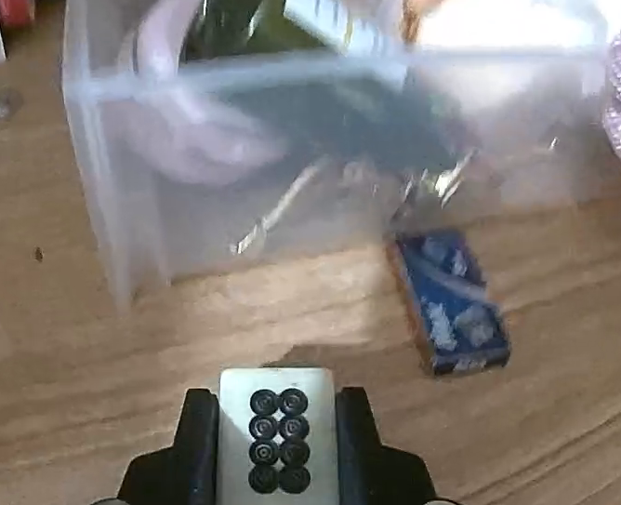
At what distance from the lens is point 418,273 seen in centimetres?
17.6

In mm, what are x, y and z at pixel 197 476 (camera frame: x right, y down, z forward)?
(-18, 37, 89)

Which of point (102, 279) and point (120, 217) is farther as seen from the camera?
point (102, 279)

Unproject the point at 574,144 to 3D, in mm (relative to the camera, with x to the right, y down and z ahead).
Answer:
(91, -37, 180)

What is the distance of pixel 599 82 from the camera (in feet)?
0.51

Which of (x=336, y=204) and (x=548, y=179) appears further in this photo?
(x=548, y=179)

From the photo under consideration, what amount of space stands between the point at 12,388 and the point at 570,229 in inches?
7.92

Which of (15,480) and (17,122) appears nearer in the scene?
(15,480)

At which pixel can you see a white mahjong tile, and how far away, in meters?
[276,445], 0.111 meters

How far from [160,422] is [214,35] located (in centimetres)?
9.9

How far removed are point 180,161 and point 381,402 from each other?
0.08 metres

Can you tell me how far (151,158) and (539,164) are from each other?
0.423ft

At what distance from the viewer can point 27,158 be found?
0.20 metres

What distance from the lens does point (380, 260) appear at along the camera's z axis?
18.6cm

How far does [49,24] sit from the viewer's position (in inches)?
10.46

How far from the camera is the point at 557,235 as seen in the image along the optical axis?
0.669 ft

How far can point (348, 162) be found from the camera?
0.15 m

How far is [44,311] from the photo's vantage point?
158 mm

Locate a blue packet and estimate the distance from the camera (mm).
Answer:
(451, 304), 170 mm
